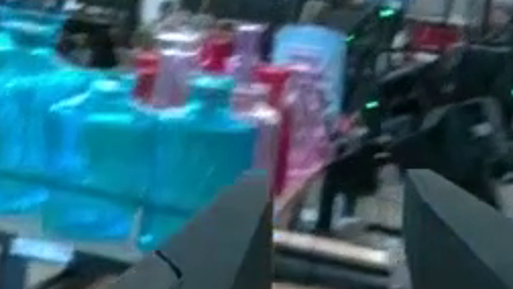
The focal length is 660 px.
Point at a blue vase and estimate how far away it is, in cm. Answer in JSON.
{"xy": [104, 129], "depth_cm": 39.0}
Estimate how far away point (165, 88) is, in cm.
52.0
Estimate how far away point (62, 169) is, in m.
0.392
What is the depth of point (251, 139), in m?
0.391
